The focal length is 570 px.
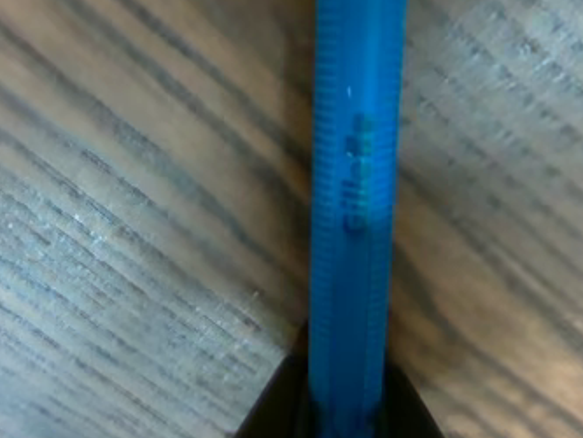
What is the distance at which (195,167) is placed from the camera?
8.7 cm

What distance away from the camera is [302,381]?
0.083 metres

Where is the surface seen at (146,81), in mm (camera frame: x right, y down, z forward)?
(-21, -20, 82)

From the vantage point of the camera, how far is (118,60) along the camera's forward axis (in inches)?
3.18

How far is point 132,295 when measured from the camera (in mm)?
97

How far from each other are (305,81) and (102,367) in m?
0.062

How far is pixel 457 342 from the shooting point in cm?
9.7

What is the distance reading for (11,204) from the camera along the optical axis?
9.1cm

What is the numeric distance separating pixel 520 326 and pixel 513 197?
2.4 centimetres

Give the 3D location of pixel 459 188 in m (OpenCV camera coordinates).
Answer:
(0.026, -0.005, 0.085)

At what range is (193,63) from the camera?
3.16 inches

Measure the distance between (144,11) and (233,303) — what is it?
0.156ft

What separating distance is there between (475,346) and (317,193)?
0.043 meters

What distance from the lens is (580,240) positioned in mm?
87

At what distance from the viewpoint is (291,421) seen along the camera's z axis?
0.240ft

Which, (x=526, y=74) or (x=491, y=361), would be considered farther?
(x=491, y=361)

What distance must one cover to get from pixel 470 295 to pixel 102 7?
71 mm

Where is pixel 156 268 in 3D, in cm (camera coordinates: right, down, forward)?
(-2.2, 0.8, 9.5)

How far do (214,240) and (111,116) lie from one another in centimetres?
2.4

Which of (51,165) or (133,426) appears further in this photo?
(133,426)
